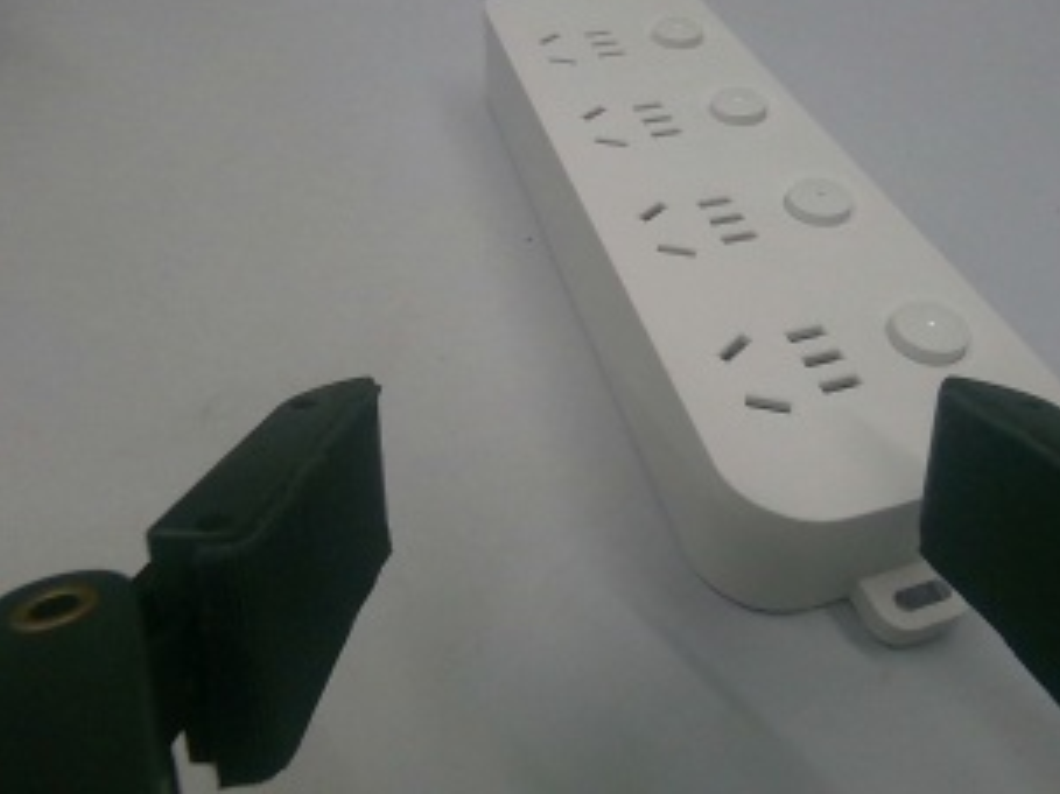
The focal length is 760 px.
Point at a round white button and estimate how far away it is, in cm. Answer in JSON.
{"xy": [928, 330], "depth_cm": 13.8}
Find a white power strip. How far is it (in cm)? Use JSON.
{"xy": [785, 320], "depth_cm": 14.2}
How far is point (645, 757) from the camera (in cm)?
12.1
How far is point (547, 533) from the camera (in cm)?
14.7
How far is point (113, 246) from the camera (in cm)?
19.9
